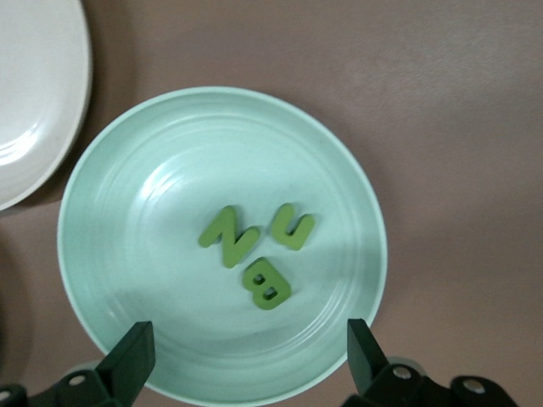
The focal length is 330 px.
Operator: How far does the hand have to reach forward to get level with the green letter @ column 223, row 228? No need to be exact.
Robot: 0.05 m.
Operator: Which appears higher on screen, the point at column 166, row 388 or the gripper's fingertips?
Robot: The gripper's fingertips.
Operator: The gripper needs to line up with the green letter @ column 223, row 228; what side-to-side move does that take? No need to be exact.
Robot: Left by 0.02 m.
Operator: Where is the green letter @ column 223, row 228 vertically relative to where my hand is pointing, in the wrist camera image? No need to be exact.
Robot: Up by 0.04 m.
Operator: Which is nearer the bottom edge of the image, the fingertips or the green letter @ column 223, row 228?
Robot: The fingertips.
